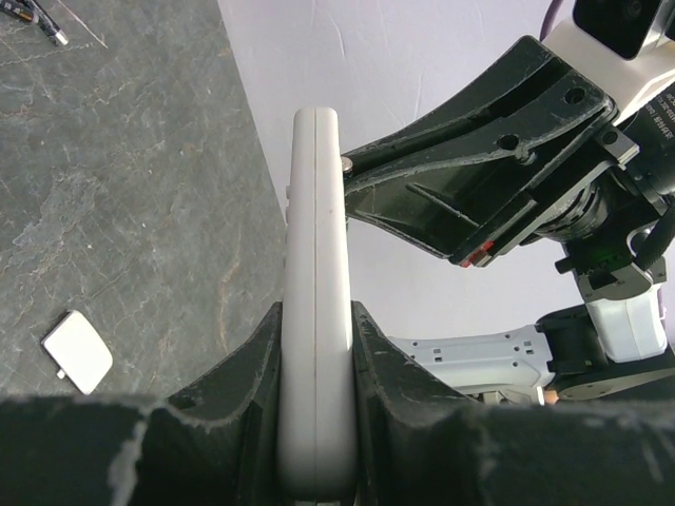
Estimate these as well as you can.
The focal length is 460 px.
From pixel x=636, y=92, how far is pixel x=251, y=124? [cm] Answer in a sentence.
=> The 3D distance between pixel x=636, y=92 and pixel x=251, y=124 comes to 60.6 cm.
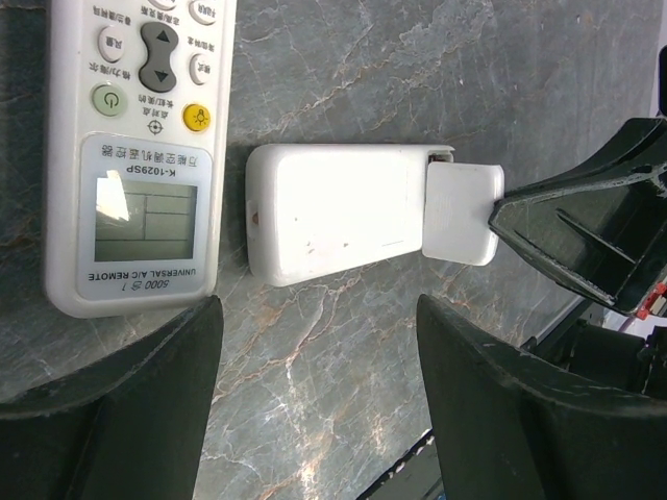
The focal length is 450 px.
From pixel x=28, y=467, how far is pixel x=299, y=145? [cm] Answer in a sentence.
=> The 3D distance between pixel x=28, y=467 and pixel x=299, y=145 comes to 13.8 cm.
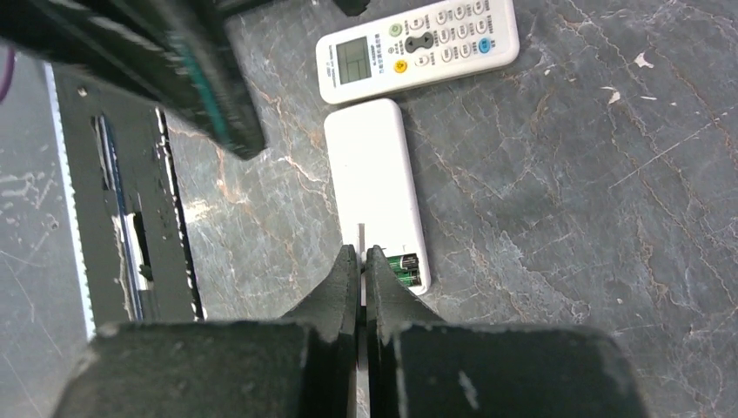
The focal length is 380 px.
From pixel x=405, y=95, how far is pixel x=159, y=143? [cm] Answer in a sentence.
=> The 3D distance between pixel x=405, y=95 and pixel x=159, y=143 comes to 22.2 cm.
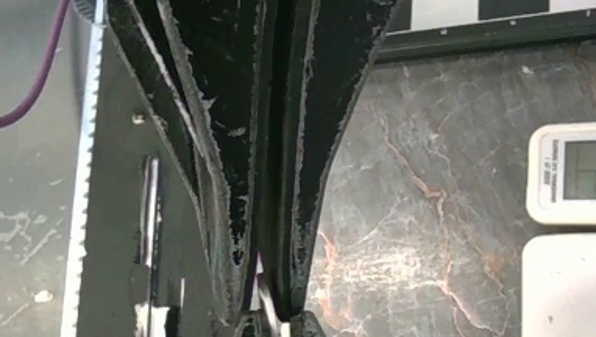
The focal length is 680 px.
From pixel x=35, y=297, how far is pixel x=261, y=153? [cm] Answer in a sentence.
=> The 3D distance between pixel x=35, y=297 and pixel x=261, y=153 comes to 36.6 cm.
